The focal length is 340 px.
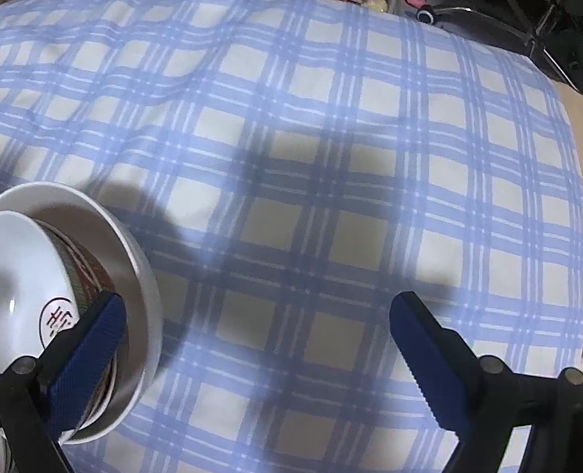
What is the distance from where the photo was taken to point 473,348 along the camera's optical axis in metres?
0.173

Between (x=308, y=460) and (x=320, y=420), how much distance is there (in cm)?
2.7

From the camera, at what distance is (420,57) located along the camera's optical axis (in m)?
0.227

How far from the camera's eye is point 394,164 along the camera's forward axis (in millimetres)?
199

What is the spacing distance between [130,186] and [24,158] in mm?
108

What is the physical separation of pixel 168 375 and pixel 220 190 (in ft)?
0.375

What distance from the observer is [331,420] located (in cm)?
16.7

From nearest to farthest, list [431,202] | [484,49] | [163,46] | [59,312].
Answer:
[59,312], [431,202], [163,46], [484,49]

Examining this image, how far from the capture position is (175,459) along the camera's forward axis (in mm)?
162

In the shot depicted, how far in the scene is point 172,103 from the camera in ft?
0.676

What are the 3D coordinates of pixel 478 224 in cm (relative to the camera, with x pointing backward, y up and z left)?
(-18.7, 0.4, -11.7)

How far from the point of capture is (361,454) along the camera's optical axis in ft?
0.528

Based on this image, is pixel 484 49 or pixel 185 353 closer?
pixel 185 353

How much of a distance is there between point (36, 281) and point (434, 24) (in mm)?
1026

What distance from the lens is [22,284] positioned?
146mm

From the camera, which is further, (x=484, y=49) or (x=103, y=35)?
(x=484, y=49)

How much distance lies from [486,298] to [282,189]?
0.466 ft

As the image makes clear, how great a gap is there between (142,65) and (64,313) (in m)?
0.188

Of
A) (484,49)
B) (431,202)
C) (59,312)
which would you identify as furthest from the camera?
(484,49)

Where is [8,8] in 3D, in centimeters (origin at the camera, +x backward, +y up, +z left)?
(-25.3, 30.5, 38.4)

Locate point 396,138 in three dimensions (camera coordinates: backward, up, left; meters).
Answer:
(-0.205, 0.062, -0.070)

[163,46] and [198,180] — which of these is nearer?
[198,180]

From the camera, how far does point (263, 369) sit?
0.174 metres
